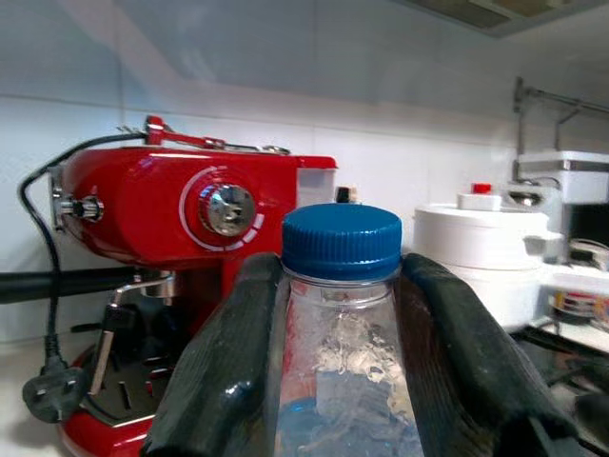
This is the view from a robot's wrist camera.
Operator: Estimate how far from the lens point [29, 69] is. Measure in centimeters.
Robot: That's 42.7 centimeters.
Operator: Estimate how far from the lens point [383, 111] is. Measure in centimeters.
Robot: That's 71.5 centimeters.
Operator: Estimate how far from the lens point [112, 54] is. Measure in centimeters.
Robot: That's 46.6 centimeters.
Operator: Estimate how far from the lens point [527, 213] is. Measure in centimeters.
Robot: That's 53.4 centimeters.
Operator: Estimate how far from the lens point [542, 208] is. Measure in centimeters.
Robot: That's 69.2 centimeters.
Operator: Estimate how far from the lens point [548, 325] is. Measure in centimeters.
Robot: That's 69.8 centimeters.
